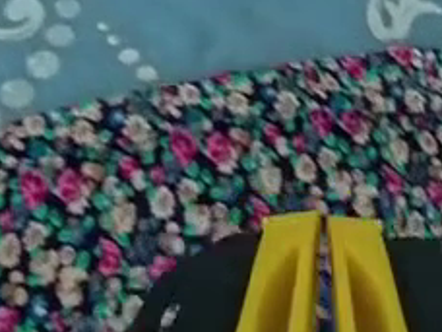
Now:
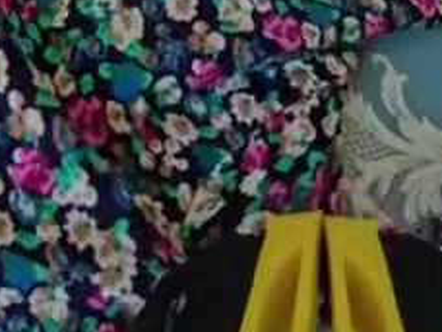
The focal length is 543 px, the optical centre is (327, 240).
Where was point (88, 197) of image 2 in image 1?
out of view
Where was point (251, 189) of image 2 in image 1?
out of view
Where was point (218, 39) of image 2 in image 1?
out of view
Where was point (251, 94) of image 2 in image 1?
out of view
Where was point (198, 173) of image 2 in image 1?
out of view
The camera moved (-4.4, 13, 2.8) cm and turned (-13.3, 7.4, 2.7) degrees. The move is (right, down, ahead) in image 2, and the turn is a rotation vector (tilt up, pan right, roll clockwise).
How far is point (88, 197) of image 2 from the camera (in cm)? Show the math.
In image 1: out of view, so can't triangulate
Depth ≈ 15.2 cm
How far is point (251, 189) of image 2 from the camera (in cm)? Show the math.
In image 1: out of view, so can't triangulate
Depth ≈ 18.2 cm
